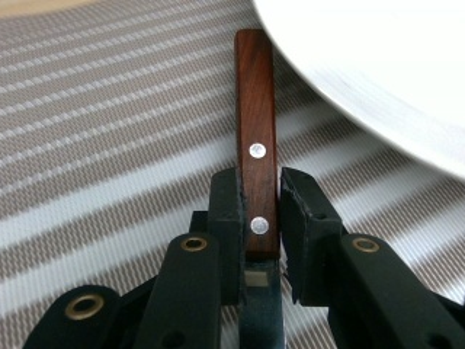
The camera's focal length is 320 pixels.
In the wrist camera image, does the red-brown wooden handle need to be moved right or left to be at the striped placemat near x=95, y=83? Left.
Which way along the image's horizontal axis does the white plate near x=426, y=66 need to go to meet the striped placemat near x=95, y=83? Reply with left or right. Left.
